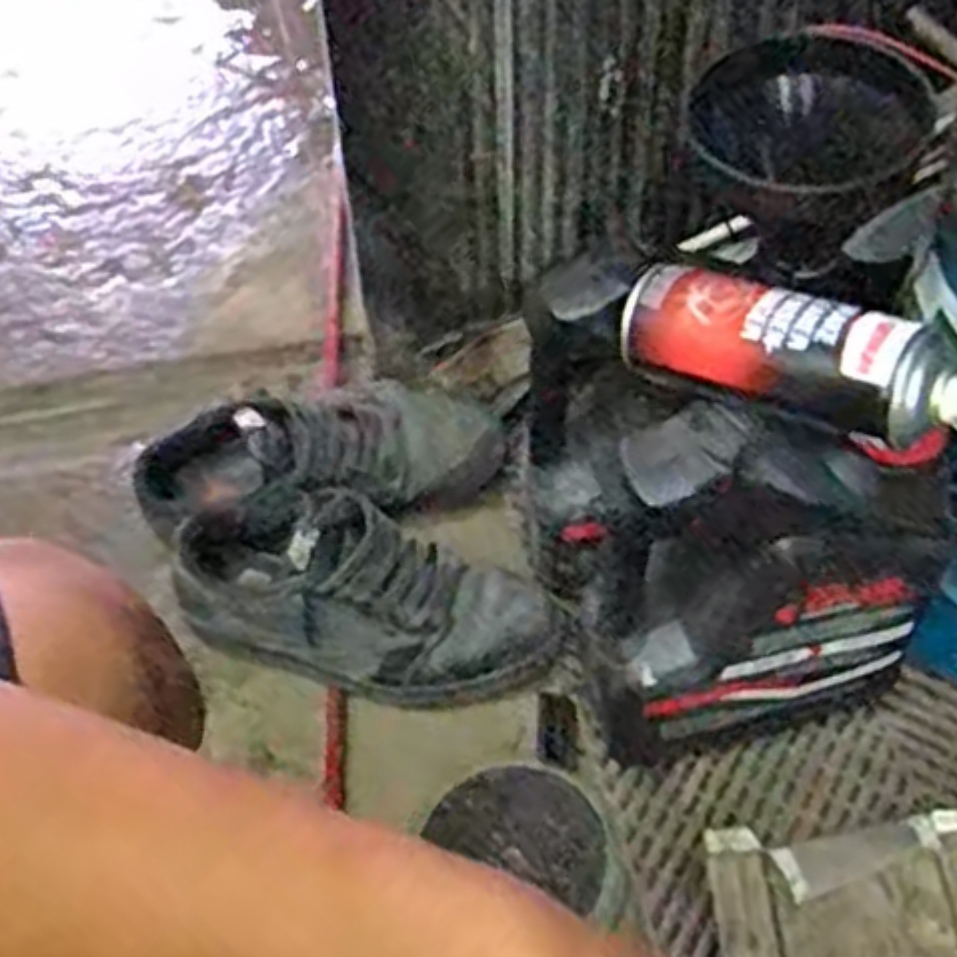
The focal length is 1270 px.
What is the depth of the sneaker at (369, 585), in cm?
87.9
